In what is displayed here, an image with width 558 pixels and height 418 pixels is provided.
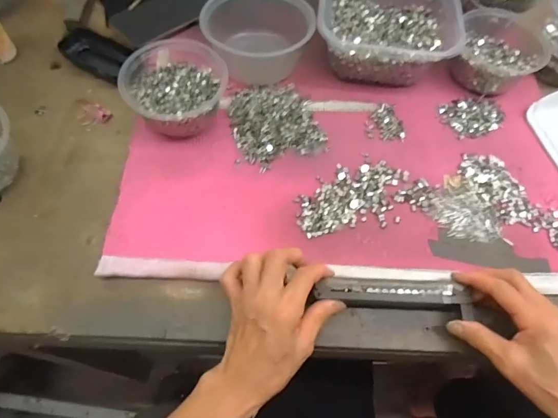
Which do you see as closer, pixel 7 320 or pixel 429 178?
pixel 7 320

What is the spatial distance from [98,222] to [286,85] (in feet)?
0.930

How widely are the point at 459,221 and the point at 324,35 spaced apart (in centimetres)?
26.0

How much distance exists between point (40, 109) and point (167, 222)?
231 millimetres

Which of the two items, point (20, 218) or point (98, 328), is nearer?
point (98, 328)

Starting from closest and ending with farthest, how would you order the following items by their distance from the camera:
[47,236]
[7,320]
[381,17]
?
[7,320], [47,236], [381,17]

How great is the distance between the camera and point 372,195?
43.1 centimetres

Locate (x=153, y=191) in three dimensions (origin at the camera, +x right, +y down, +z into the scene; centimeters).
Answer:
(-14.0, -2.0, 43.4)

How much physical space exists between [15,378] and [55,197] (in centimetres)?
77.8

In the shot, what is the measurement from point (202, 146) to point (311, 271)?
20.4 cm

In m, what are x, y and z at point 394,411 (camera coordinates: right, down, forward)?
(0.307, 0.539, 1.037)

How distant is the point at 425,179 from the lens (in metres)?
0.450

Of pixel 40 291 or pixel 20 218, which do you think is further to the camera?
pixel 20 218

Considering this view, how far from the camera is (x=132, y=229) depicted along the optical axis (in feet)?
1.337

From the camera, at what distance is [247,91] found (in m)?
0.487

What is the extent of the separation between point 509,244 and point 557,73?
0.888 ft

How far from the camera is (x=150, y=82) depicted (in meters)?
0.454

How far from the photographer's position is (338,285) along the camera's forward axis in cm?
36.9

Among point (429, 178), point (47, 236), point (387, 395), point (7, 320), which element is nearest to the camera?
point (7, 320)

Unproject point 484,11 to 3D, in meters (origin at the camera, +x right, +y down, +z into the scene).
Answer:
(0.284, -0.274, 0.540)

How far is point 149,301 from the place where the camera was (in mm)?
376

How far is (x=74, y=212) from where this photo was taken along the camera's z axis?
1.398 ft

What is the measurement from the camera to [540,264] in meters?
0.411
